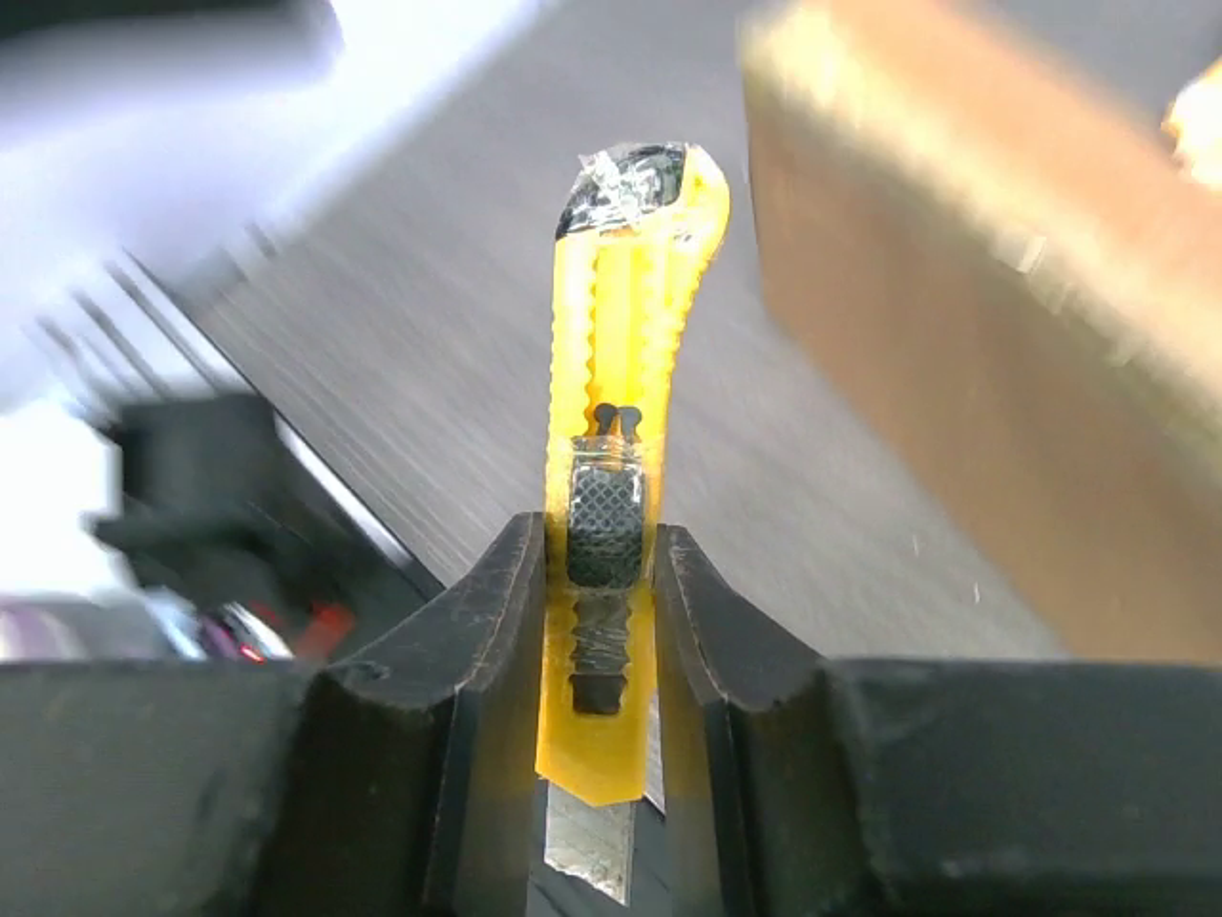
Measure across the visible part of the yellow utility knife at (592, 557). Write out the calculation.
Actual size ~ 12.3 cm
Endpoints: (559, 786), (654, 146)
Size in pixels = sqrt((654 - 559)**2 + (786 - 146)**2) = 647 px
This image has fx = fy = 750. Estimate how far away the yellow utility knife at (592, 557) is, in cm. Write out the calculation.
Depth = focal length * actual size / size in pixels = 750 * 12.3 / 647 = 14.3 cm
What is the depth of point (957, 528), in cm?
35.4
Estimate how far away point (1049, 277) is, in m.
0.198
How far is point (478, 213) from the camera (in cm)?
49.2
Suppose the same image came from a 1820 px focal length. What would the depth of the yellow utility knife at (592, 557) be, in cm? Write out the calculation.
Depth = focal length * actual size / size in pixels = 1820 * 12.3 / 647 = 34.6 cm
